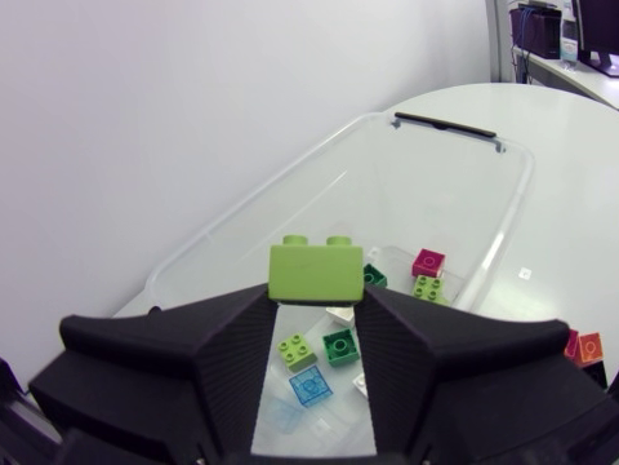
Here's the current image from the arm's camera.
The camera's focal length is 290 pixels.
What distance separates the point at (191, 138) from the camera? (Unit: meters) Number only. 0.438
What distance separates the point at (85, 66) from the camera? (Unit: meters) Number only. 0.272
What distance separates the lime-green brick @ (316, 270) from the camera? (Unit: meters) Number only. 0.094
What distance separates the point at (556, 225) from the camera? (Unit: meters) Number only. 0.311
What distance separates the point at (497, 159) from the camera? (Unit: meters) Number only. 0.209
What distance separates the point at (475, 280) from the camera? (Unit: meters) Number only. 0.129
